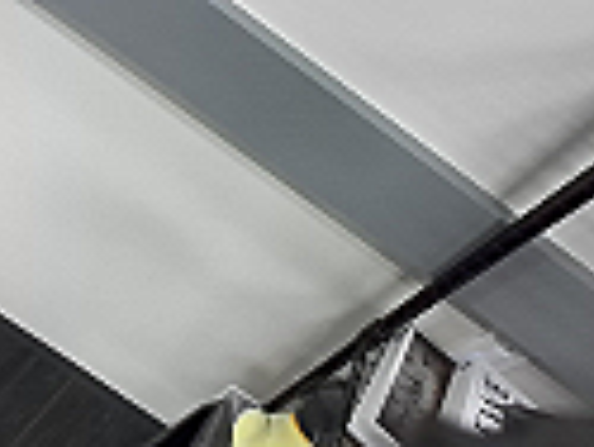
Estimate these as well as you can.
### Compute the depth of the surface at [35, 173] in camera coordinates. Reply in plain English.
The surface at [35, 173] lies at roughly 762 mm from the camera.

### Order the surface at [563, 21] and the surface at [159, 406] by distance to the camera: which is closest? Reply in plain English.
For the surface at [563, 21] versus the surface at [159, 406], closer to the camera is the surface at [563, 21].

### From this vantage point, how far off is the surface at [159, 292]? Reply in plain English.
The scene depth at the surface at [159, 292] is 843 mm.

